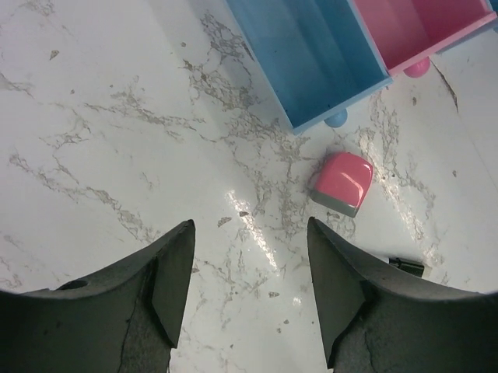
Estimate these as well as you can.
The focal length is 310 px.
Input: How far does the arm still need to advance before the fingertips are even with the pink bin located at (408,30)?
A: 194 mm
B: 48 mm
C: 97 mm
Output: A
Input: From the jaws, how far left or right is the light blue bin located at (317,56)?
A: 59 mm left
B: 59 mm right
Output: B
Input: Does reaching the pink bin located at (408,30) mean moving the hand left or right?
A: right
B: left
Output: A
Input: How much further along its pointing direction must the tool tip go to reach the level of the light blue bin located at (317,56)?
A: 350 mm
B: 184 mm
Output: B
